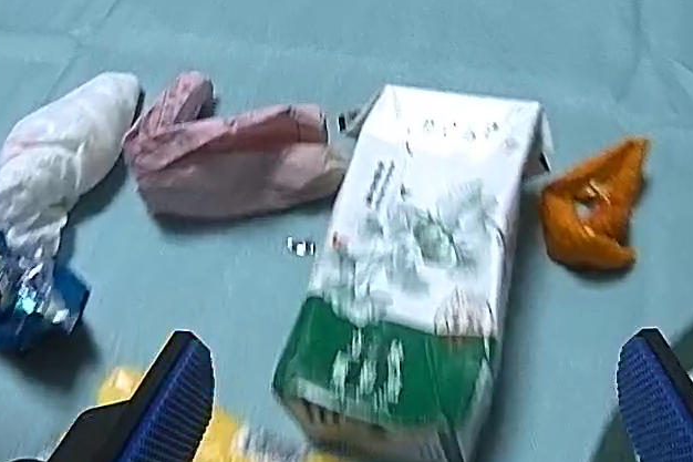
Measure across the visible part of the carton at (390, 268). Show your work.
Real size ≈ 5.0 cm
Opposite edges: (316, 252), (509, 294)
Apparent size = √((509 − 316)² + (294 − 252)²) = 198 px
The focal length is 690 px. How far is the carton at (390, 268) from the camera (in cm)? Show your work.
Distance = focal length × real size ÷ apparent size = 690 × 5.0 ÷ 198 = 17.4 cm
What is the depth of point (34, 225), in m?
0.213
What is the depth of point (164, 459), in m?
0.091
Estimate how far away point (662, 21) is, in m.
0.289
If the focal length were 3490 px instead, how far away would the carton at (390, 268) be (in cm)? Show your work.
Distance = focal length × real size ÷ apparent size = 3490 × 5.0 ÷ 198 = 88.1 cm
